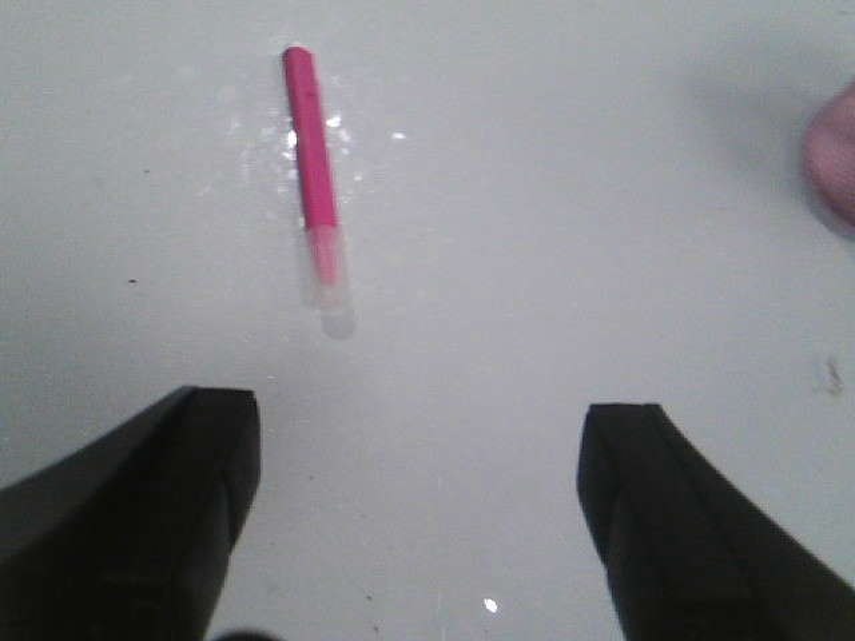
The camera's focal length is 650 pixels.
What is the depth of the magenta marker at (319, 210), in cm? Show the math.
Physical span ≈ 12.8 cm
Opposite edges: (297, 46), (332, 304)
Span in the image = √((332 − 297)² + (304 − 46)²) = 260 px
Distance from the camera = focal length × physical span ÷ span in the image = 650 × 12.8 ÷ 260 = 32.0 cm
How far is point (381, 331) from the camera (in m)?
0.297
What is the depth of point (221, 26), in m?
0.340
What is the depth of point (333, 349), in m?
0.295
